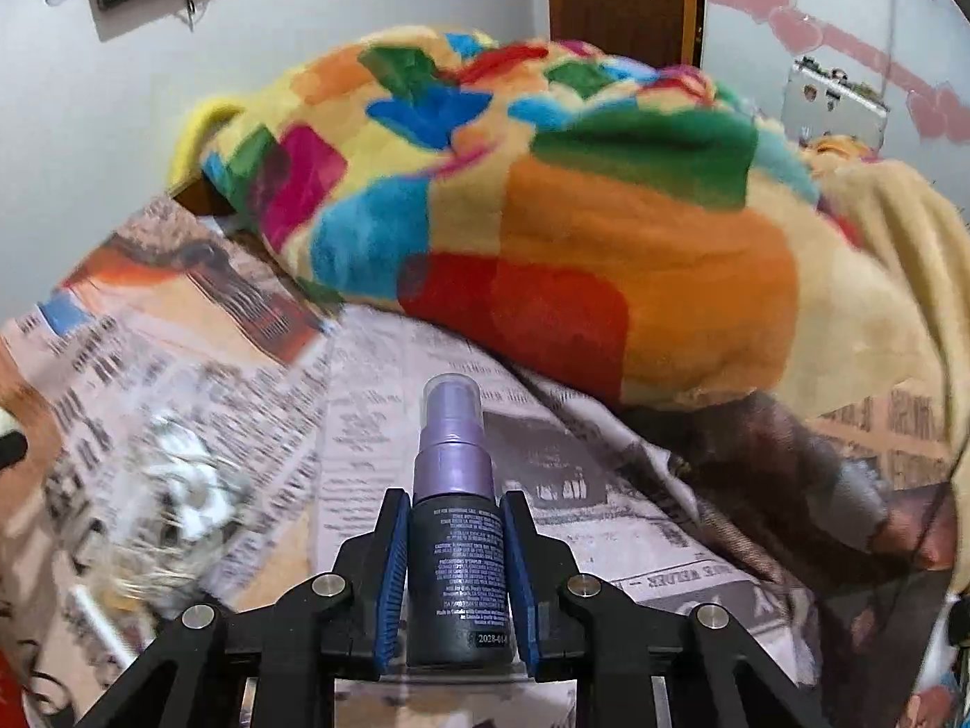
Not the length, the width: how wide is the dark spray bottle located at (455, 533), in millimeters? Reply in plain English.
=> A gripper closing on the dark spray bottle located at (455, 533) needs an opening of about 24 mm.
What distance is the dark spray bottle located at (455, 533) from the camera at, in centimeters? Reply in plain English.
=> In camera coordinates, the dark spray bottle located at (455, 533) has a depth of 10.1 cm.
